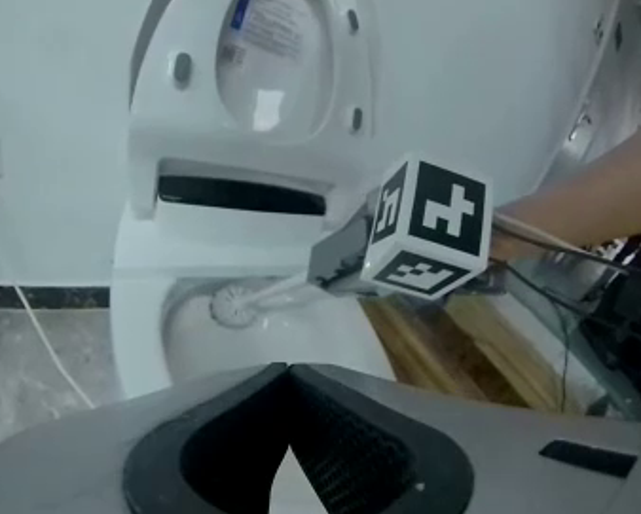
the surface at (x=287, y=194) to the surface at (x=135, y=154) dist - 25.4 cm
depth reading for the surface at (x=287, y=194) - 48.4 cm
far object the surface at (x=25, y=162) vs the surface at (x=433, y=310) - the surface at (x=433, y=310)
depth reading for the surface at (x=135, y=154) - 30.7 cm
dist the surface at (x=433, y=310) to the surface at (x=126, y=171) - 105.9 cm
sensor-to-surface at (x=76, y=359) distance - 54.6 cm
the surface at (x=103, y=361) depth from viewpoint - 57.9 cm
